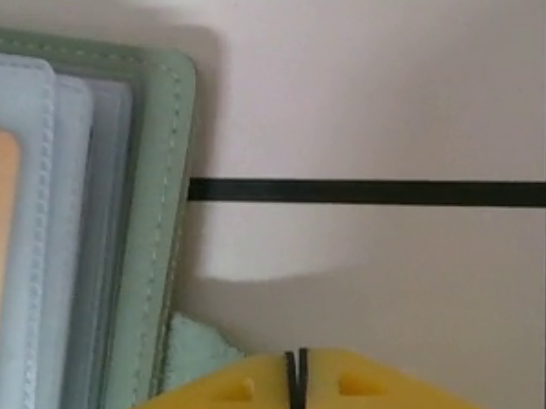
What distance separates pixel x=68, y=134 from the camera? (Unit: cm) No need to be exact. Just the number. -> 11
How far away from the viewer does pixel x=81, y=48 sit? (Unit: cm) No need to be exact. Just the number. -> 12
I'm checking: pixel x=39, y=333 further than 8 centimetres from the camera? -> Yes
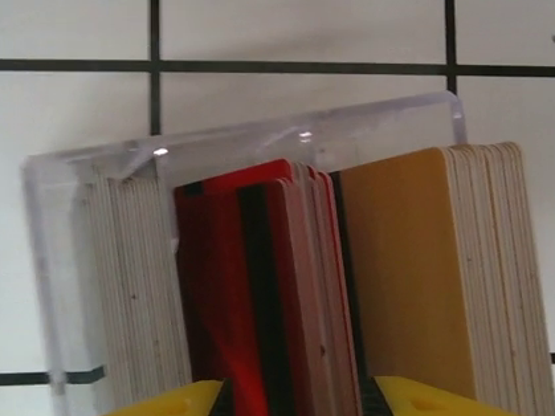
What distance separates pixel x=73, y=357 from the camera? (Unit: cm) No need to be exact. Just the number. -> 17
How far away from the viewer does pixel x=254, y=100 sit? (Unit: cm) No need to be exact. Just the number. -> 17
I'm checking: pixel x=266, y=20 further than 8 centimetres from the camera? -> Yes
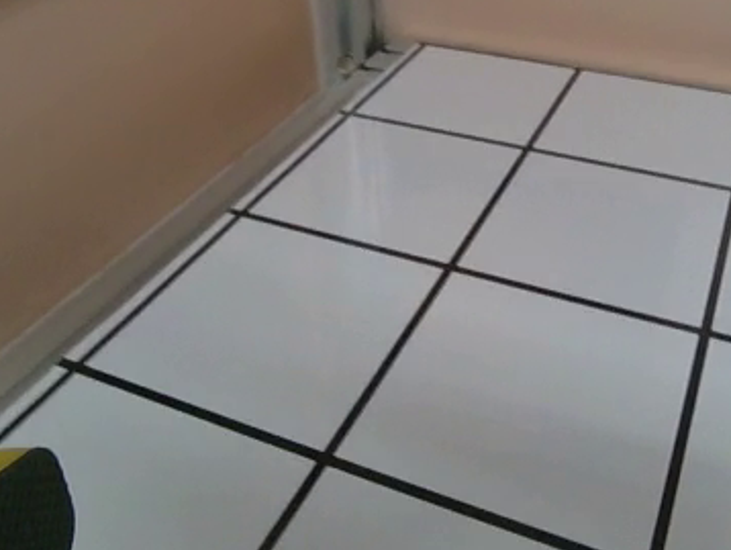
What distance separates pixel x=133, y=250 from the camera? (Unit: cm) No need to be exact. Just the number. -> 36
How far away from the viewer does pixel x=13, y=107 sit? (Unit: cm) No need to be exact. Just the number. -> 34
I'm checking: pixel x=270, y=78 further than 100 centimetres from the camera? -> No
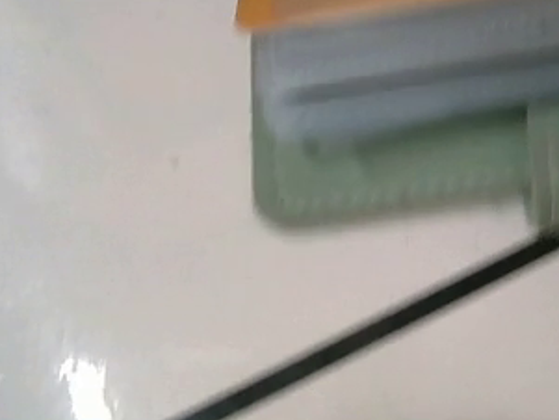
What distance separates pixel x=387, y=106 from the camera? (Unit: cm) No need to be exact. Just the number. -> 11
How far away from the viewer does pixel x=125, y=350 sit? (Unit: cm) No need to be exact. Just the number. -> 12
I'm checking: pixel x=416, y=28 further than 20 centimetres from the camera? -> No
